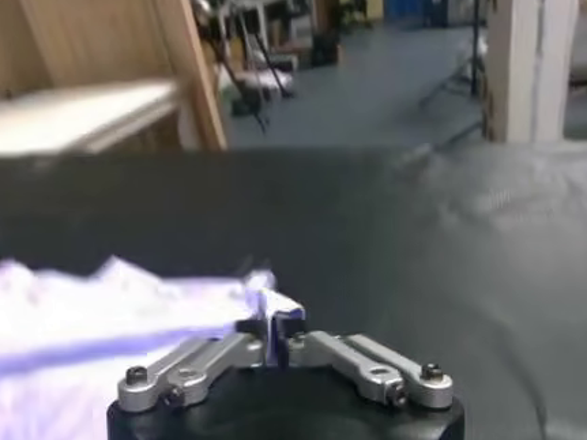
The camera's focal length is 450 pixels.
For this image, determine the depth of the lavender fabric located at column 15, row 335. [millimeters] 256mm.
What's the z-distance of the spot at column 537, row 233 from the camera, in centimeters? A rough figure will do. 34cm.
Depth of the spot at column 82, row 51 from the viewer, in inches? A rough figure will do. 61in.
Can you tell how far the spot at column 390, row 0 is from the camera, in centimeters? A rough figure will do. 740cm.
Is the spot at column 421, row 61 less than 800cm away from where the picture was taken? Yes.
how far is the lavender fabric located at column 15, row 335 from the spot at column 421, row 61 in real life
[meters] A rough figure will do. 4.71m.
